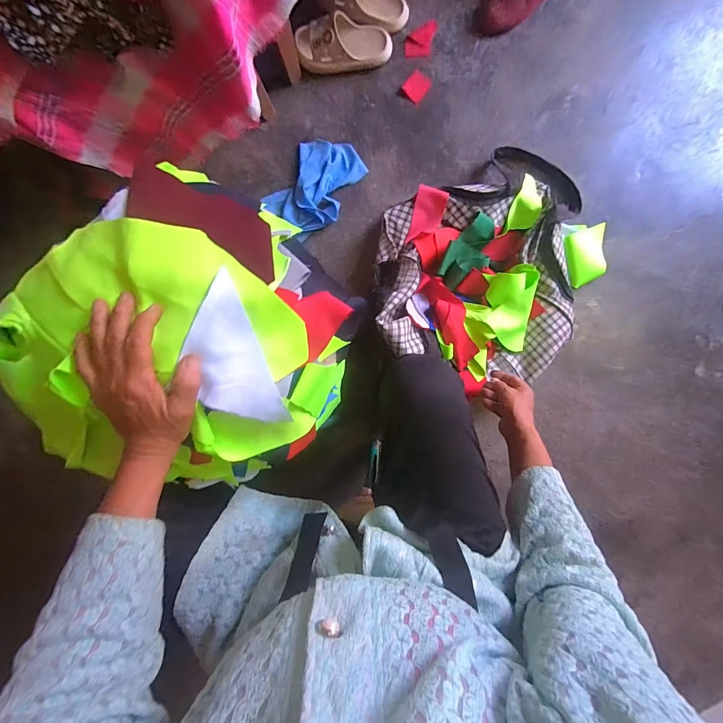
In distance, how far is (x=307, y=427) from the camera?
424 millimetres

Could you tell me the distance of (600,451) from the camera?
2.665 ft

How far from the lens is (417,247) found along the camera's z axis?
763 mm

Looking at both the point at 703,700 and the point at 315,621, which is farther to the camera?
the point at 703,700

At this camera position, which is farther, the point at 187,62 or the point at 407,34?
the point at 407,34

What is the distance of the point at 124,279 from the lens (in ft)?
1.094

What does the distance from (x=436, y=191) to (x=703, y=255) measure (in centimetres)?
63.0

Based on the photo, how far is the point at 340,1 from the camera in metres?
0.781

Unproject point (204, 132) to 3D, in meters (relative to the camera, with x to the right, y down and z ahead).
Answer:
(-0.310, -0.450, 0.686)

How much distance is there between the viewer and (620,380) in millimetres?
813

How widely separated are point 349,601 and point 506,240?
779 mm

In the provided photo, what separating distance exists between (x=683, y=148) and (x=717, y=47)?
0.755ft

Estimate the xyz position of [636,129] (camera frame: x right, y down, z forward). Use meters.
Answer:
(0.631, -0.533, 0.800)

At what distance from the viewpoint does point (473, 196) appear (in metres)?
0.748

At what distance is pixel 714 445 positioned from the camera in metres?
0.795

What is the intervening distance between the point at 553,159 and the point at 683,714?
92.7 centimetres

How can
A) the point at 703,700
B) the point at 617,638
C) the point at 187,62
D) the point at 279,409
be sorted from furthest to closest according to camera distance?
the point at 703,700, the point at 187,62, the point at 279,409, the point at 617,638

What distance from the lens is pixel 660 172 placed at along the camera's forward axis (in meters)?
0.797

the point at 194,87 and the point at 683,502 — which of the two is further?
the point at 683,502

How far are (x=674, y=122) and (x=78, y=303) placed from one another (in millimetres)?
1190

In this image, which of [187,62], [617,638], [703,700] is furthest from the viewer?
[703,700]

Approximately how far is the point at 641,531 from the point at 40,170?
166.6 centimetres

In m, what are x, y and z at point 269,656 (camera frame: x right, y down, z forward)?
(-0.066, 0.212, 0.251)
